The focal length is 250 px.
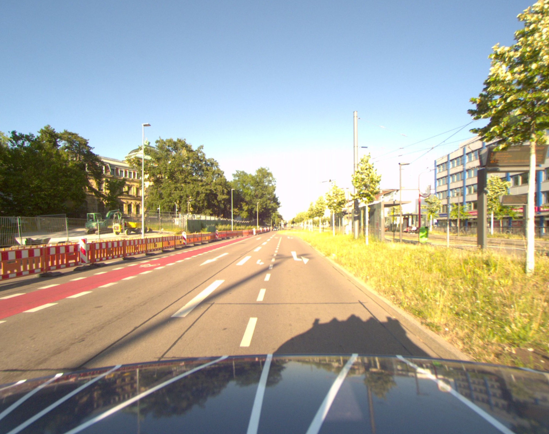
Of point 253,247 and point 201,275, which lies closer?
point 201,275

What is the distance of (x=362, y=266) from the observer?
8.82m

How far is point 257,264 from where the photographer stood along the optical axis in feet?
36.3

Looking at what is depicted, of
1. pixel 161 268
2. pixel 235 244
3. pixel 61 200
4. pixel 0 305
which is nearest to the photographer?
pixel 0 305

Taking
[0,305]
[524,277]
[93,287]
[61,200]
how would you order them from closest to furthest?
[524,277] < [0,305] < [93,287] < [61,200]

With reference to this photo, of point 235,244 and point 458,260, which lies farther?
point 235,244

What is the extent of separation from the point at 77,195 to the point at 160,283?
38.6 meters

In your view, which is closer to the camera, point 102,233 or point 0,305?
point 0,305

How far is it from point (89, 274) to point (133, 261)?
3291mm

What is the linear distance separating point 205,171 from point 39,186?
34544 mm

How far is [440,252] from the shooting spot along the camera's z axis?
9318 millimetres

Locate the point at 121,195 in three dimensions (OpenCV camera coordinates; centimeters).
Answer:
(-4676, -628, 7608)

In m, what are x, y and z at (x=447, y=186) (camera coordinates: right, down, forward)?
(40.01, -6.85, 59.59)

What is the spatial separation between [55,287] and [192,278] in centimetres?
410

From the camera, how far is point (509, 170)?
315 inches

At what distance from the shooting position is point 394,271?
755cm

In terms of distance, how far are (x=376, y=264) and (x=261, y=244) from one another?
14932 millimetres

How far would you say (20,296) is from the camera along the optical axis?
6610 millimetres

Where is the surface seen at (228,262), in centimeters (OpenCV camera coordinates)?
(-225, 219, 1200)

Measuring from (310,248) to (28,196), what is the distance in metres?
36.6

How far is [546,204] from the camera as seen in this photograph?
122 ft

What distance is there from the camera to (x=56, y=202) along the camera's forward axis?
109 feet

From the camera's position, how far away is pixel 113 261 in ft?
40.2
